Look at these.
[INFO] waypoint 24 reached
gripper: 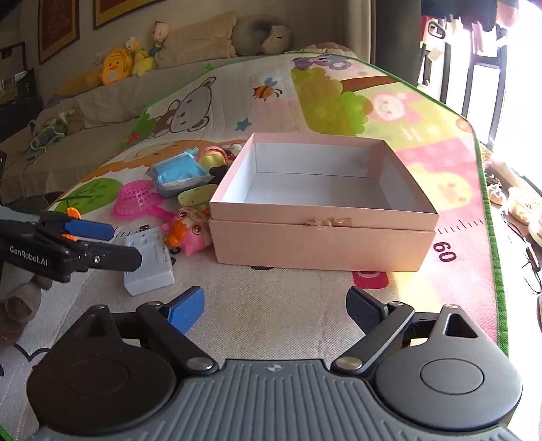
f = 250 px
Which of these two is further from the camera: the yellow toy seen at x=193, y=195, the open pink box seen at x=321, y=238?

the yellow toy

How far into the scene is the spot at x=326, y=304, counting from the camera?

200 mm

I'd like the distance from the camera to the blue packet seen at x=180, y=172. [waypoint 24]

306 mm

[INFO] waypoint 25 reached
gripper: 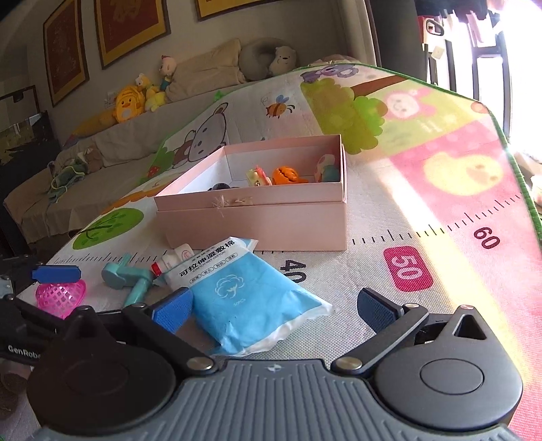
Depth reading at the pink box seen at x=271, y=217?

224 mm

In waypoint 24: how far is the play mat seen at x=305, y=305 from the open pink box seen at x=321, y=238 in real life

58 mm

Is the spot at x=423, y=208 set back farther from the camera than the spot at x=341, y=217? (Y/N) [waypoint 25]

Y

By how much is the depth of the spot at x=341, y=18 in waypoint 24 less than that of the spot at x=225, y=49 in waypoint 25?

429 mm

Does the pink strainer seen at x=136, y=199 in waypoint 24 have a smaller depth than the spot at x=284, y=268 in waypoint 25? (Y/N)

N

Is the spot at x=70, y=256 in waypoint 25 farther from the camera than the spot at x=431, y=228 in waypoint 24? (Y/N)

Y

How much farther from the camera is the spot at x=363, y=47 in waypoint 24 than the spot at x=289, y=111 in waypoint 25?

125 mm

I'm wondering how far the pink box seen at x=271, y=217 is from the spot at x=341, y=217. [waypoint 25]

62 mm

